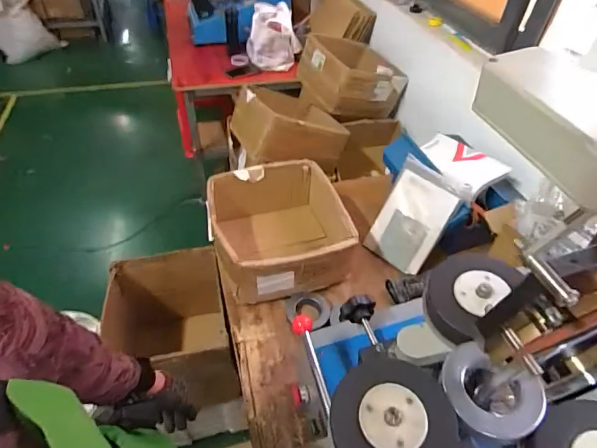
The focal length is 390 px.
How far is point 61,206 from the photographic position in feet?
6.97

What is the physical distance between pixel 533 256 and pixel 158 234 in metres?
1.86

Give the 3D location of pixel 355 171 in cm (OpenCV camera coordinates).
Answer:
(23.0, -21.3, 158.5)

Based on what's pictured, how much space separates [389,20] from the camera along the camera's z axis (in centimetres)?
159.9

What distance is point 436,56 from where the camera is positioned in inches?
56.69

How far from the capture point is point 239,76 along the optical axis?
5.838 feet

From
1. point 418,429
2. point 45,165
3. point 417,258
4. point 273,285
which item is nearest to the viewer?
point 418,429

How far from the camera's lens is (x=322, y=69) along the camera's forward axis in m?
1.50

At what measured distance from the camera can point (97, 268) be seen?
1718 millimetres

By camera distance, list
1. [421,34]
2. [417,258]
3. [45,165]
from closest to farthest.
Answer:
[417,258]
[421,34]
[45,165]

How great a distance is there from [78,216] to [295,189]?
1534 mm

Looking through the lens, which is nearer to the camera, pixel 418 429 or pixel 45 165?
pixel 418 429

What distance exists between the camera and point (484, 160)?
1.09m

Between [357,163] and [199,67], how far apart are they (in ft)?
3.45

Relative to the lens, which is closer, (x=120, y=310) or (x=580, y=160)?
(x=580, y=160)

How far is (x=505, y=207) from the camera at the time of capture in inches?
38.24

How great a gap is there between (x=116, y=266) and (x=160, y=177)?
1.35m

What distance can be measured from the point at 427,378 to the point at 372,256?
0.68 meters

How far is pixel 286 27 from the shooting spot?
173.2cm

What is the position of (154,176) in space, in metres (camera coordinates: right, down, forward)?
(-0.844, -0.278, 2.305)

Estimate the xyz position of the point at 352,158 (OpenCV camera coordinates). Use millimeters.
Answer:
(219, -265, 1579)

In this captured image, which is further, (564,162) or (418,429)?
(418,429)

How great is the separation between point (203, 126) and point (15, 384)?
2027 millimetres
